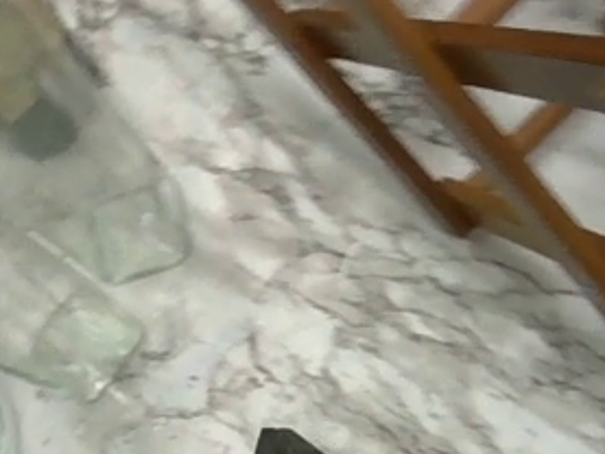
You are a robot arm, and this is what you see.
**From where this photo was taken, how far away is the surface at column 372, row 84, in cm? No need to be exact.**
50 centimeters.

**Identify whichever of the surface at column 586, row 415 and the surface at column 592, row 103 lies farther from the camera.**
The surface at column 586, row 415.

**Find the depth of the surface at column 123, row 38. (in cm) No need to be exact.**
54 centimeters.

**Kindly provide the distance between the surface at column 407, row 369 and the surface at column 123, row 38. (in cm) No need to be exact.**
25 centimeters.

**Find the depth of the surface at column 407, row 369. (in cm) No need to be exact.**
45 centimeters.

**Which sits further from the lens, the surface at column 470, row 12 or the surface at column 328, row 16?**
The surface at column 328, row 16.

